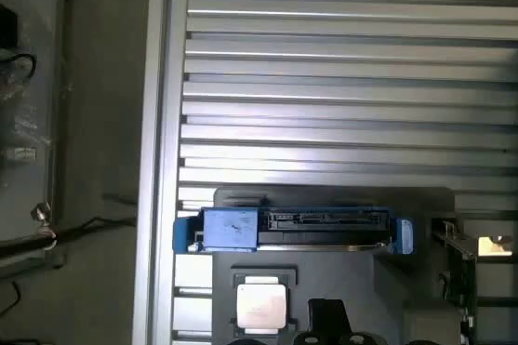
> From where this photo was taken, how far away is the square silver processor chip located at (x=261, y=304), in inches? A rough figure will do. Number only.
12
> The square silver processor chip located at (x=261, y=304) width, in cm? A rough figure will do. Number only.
4
